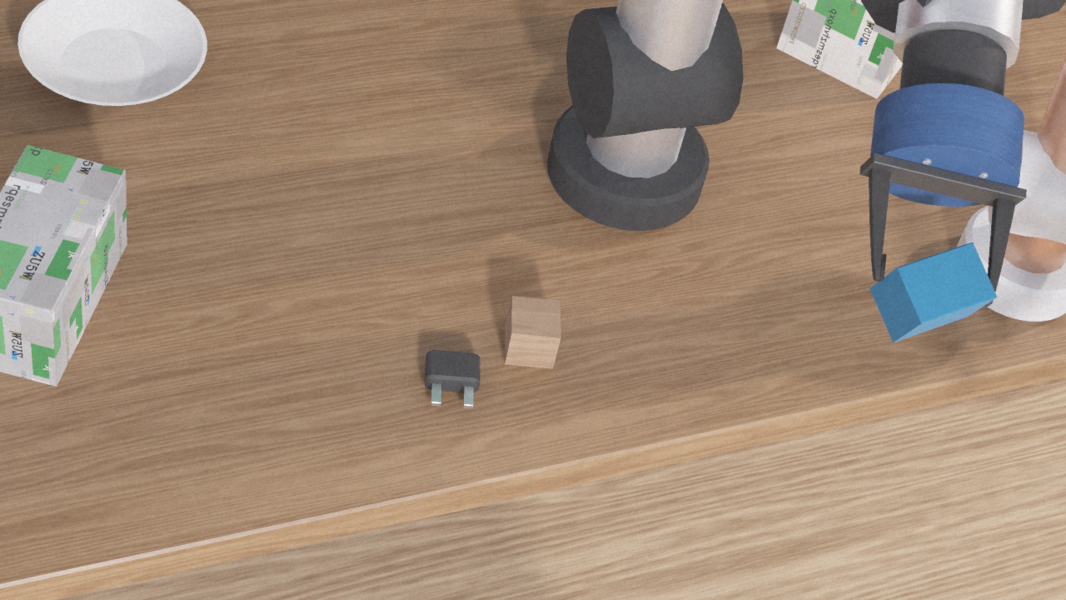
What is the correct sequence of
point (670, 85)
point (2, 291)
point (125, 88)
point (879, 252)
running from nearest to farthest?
1. point (879, 252)
2. point (2, 291)
3. point (670, 85)
4. point (125, 88)

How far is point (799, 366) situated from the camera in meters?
1.334

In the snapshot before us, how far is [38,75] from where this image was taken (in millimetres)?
1376

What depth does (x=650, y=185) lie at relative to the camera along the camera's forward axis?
4.537 feet

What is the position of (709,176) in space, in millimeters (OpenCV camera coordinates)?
(139, -97, 1451)

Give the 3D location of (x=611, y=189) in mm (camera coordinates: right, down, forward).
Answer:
(59, -82, 1374)

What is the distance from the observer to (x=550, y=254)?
1368 mm

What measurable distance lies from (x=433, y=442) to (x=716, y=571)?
779 millimetres

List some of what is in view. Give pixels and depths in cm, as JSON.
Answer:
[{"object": "block", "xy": [532, 332], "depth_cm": 127.0}, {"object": "plate", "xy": [112, 48], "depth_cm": 143.5}]

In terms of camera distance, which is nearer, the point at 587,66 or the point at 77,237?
the point at 77,237

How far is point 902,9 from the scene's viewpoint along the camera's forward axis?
42.12 inches

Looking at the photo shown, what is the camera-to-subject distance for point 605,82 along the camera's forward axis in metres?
1.306

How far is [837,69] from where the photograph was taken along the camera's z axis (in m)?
1.546

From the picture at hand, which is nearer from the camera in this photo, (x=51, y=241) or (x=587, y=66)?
(x=51, y=241)

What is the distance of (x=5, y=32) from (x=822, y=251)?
656 mm

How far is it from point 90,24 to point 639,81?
451 millimetres

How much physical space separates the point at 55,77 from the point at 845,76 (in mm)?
643

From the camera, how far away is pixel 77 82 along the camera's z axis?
1.405m
